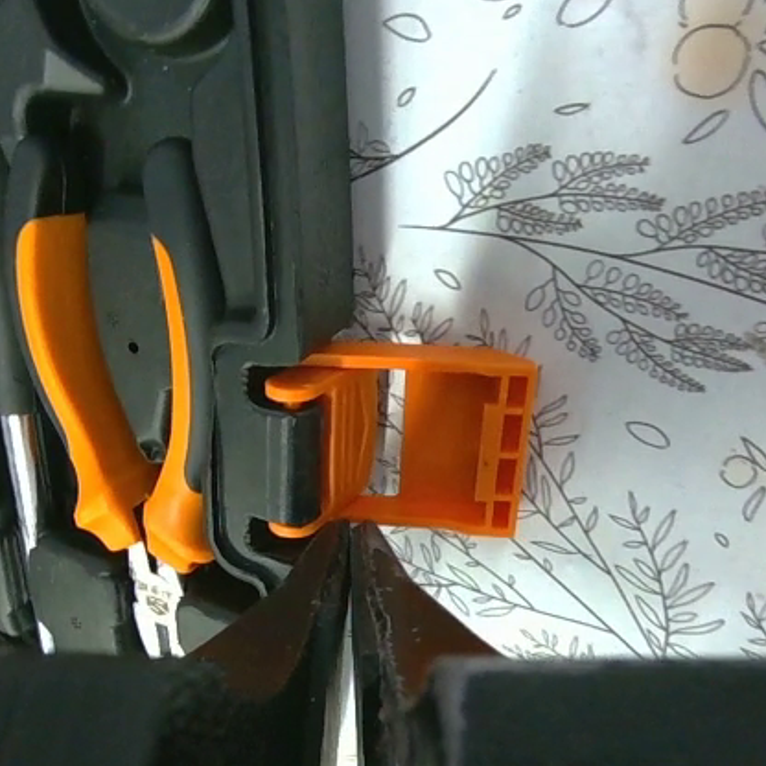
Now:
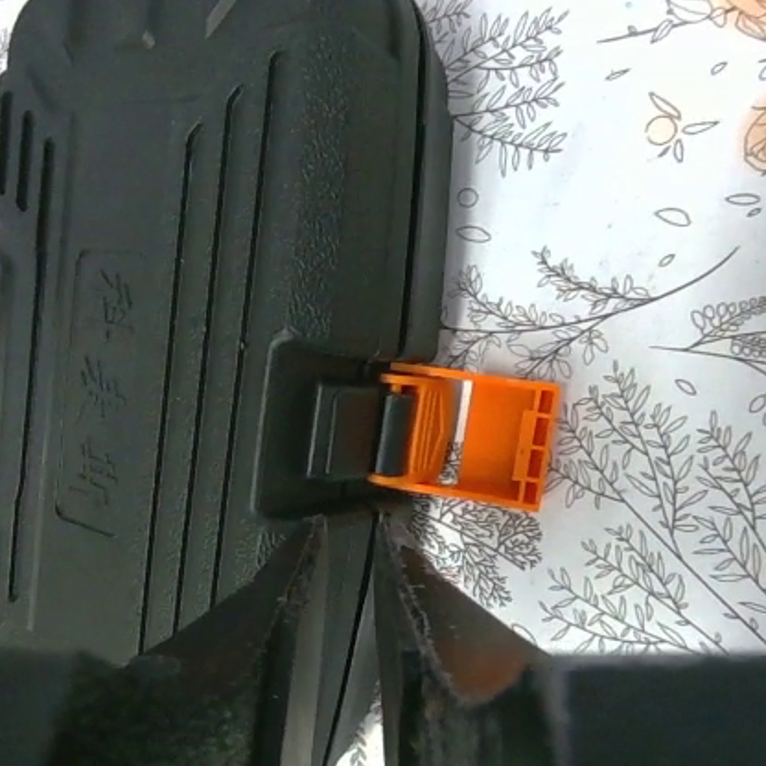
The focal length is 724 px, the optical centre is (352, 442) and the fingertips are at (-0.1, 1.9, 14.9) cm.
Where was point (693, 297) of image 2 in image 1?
[444, 151]
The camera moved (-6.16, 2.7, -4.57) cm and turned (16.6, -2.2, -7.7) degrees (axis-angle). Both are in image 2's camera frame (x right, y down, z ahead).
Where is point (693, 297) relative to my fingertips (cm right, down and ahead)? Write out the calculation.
In image 1: (444, 151)
Lens distortion: small
With the camera's turn undone = (444, 151) rotated by (-16.6, 2.2, 7.7) degrees = (488, 389)
Parallax in x = 488 - 693 = -205 px
Pixels from centre = 488 - 352 = 136 px
Depth = (focal length * move right - pixels from centre * move ahead) / parallax = (724 * (-6.16) - 136 * (-4.57)) / (-205) = (-4459.84 - (-621.52)) / (-205) = -3838.32 / (-205) = 18.7 cm
Right of the camera = (x - centre x) * depth / focal length = (693 - 352) * 18.7 / 724 = 8.8 cm
Down from the camera = (y - centre y) * depth / focal length = (297 - 442) * 18.7 / 724 = -3.7 cm
Offset = (right, down, depth) - fingertips = (8.8, -3.7, 18.7) - (-0.1, 1.9, 14.9) = (8.9, -5.6, 3.8) cm
If I closed now, would that point be between the fingertips? no
